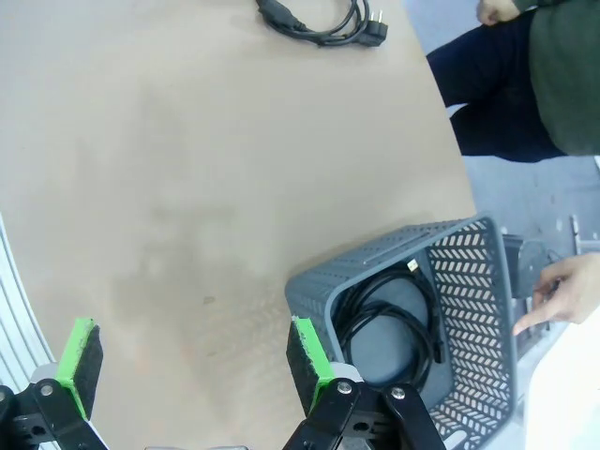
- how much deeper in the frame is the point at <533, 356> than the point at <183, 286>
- approx. 137.0cm
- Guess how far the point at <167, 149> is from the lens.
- approx. 32.6cm
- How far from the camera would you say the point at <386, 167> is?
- approx. 41.8cm
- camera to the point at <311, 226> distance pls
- approx. 38.2cm
